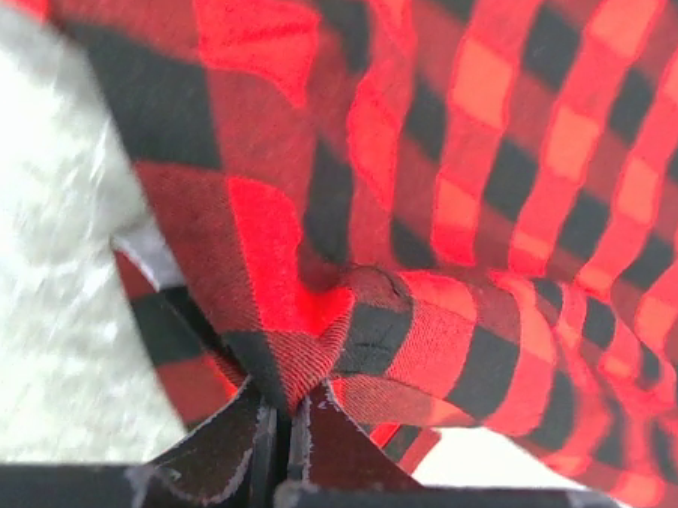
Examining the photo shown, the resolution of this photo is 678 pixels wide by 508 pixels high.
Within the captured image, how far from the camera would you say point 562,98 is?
331 mm

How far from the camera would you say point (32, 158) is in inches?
9.14

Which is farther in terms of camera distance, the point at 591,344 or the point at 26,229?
the point at 591,344

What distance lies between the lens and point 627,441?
33.9 cm

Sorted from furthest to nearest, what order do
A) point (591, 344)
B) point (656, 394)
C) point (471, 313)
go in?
point (656, 394)
point (591, 344)
point (471, 313)

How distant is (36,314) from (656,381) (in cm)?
39.4

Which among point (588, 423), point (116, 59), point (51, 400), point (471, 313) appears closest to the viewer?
point (116, 59)

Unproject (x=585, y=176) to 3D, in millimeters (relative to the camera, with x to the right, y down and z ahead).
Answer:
(145, -45, 354)

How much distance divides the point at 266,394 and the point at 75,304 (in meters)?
0.175

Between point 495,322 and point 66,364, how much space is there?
18.8 centimetres

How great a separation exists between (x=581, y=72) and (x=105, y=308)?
277 mm

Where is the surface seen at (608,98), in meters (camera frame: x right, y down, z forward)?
(0.154, -0.089, 0.347)

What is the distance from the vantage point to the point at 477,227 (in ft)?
1.060

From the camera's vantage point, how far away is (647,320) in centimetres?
41.6

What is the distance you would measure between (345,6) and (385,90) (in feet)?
0.141

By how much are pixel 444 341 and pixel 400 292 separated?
0.028m

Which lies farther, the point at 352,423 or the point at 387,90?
the point at 387,90

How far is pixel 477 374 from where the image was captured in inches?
8.95

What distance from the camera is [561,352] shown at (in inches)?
11.22

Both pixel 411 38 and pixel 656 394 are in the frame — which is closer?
pixel 411 38

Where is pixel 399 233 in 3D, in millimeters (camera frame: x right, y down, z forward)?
(29, -9, 290)

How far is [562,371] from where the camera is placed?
278mm

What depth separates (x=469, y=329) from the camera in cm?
22.4
